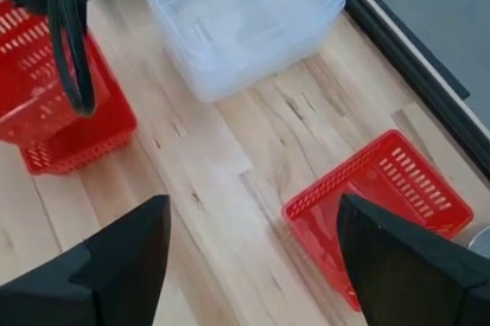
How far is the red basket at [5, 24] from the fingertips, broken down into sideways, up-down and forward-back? left: 9.3 in, up: 1.4 in and forward: 12.9 in
